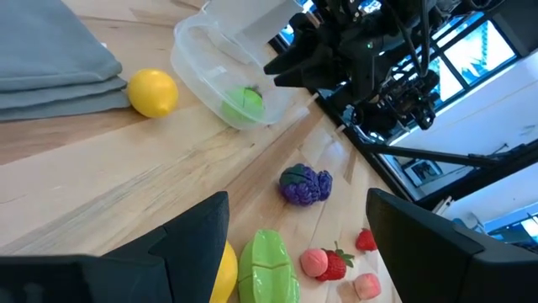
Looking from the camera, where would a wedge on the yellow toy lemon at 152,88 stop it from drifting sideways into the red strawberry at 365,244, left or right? Right
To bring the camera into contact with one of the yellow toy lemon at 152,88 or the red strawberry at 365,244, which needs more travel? The red strawberry
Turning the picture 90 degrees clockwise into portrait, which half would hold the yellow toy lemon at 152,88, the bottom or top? Top
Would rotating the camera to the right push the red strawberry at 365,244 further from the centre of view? No
